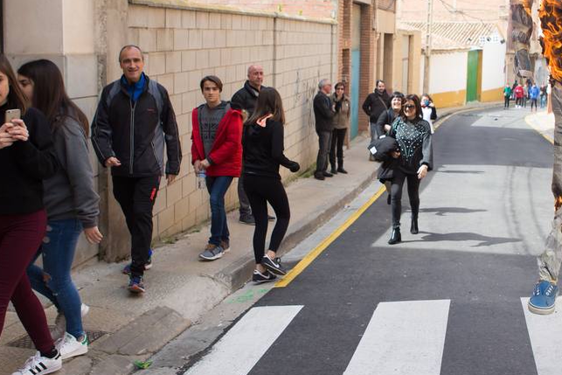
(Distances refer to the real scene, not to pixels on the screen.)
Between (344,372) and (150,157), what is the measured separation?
241cm

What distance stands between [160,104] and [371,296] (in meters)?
2.31

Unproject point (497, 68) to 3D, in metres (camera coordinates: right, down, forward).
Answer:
(14.93, -8.16, 51.04)

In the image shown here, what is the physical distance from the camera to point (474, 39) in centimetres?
4950

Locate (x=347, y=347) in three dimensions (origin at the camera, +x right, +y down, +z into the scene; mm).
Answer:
(445, 1043, 5141)

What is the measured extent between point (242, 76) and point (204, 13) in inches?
69.9

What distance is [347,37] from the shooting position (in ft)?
64.4

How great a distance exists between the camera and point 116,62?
286 inches

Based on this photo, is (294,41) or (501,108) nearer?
(294,41)

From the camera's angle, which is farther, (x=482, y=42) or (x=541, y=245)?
(x=482, y=42)

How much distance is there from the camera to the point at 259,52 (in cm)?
1152

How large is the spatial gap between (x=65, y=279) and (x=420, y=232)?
5312 millimetres

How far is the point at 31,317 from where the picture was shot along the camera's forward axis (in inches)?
178

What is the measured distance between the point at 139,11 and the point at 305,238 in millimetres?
3322

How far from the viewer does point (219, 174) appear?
24.1 ft

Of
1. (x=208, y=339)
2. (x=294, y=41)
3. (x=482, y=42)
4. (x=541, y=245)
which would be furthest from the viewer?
(x=482, y=42)

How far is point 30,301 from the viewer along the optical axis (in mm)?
4439

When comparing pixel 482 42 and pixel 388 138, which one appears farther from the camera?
pixel 482 42

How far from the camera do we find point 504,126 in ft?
99.0

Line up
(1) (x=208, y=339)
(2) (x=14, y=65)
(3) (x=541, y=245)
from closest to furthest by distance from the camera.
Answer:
(1) (x=208, y=339), (2) (x=14, y=65), (3) (x=541, y=245)

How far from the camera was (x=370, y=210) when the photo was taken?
1150 cm

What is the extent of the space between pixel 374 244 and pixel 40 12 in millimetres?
4256

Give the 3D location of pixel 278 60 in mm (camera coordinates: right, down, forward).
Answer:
(-42, -2095, 12632)
